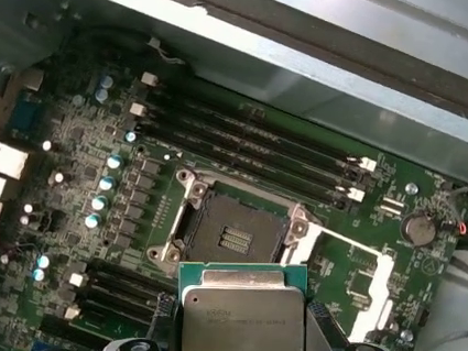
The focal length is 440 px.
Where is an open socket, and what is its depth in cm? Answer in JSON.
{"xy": [236, 229], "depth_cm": 29.1}
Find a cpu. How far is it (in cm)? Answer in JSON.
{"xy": [241, 332], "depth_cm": 14.9}
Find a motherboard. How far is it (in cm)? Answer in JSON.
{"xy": [77, 174], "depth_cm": 29.0}
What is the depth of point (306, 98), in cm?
22.8
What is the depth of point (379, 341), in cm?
29.1
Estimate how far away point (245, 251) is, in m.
0.29
